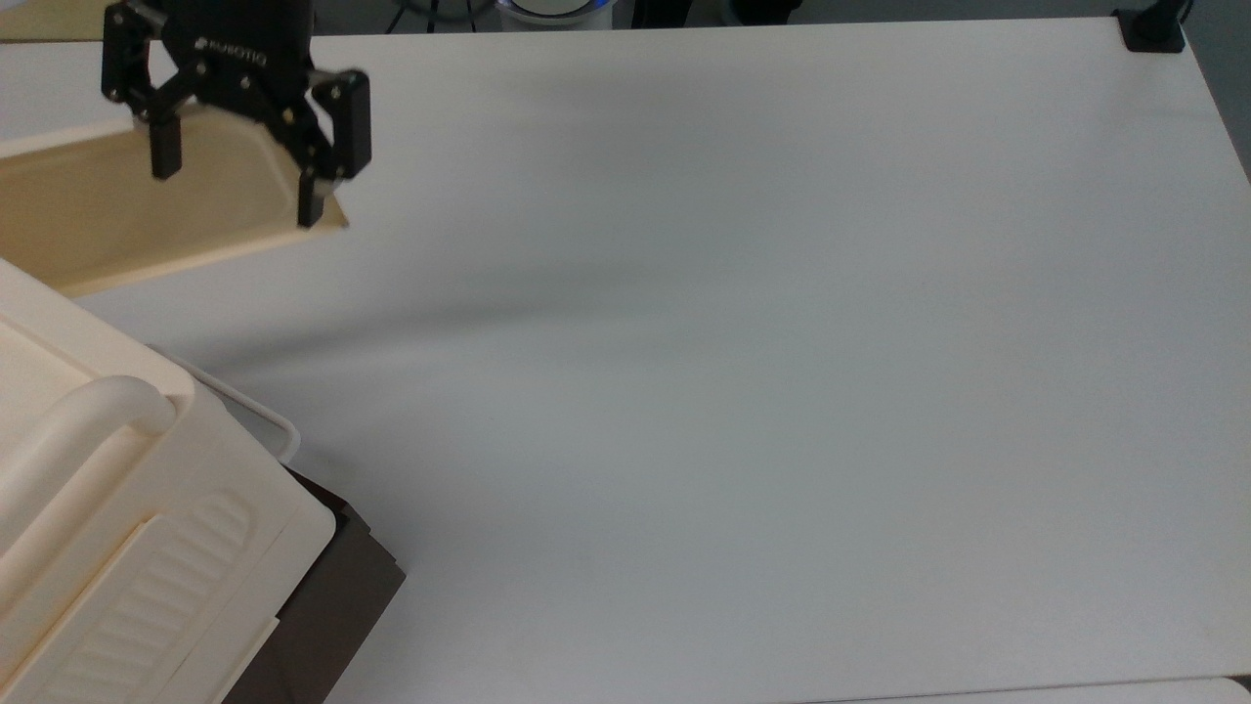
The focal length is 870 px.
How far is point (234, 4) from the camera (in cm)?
43.3
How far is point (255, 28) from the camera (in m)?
0.444
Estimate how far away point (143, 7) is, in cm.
47.8
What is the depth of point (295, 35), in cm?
46.2
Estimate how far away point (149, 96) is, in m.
0.496
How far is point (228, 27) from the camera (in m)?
0.439
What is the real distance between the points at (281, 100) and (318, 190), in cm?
5.6
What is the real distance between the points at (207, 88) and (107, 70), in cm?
6.0
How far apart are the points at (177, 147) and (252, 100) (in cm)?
9.2
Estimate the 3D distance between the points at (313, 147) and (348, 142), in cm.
4.1
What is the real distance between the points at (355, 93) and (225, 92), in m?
0.074
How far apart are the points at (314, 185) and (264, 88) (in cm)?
6.2
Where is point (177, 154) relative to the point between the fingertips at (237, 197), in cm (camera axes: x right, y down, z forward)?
-3.7, -2.6, -0.2
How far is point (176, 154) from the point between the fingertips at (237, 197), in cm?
4.5
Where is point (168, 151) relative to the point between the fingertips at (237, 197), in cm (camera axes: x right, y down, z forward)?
-3.7, -2.6, -1.2
